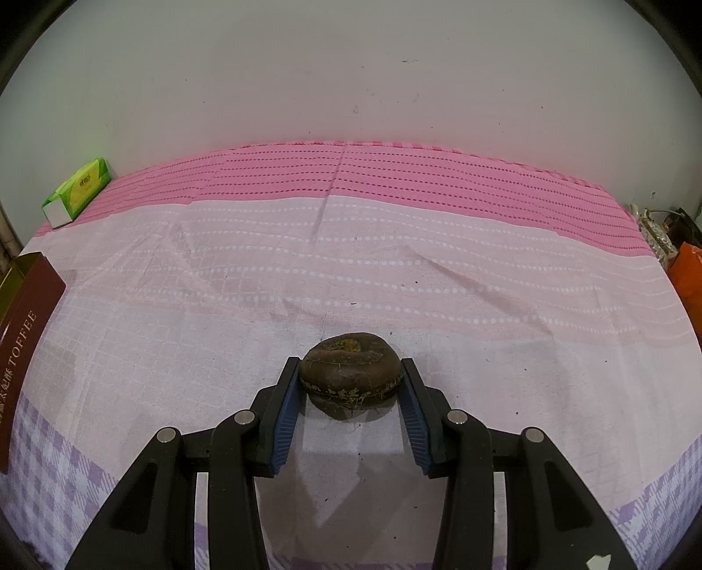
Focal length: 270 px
Query: Distance from camera to the spot at pixel <363, 216>: does it exceed 3.8 inches? Return a boolean.
Result: true
Query: Which of these two is further from the camera: the spot at pixel <299, 72>, the desk at pixel <395, 272>?
Result: the spot at pixel <299, 72>
Query: What's the camera depth reading for the spot at pixel <466, 137>?
Result: 11.3 inches
Query: Who is nearer to the camera, the brown fruit at pixel <350, 375> or the spot at pixel <502, 387>?
Result: the brown fruit at pixel <350, 375>
Query: Where along the depth axis is the spot at pixel <422, 495>, counting from the camera?
Result: 3.4 inches
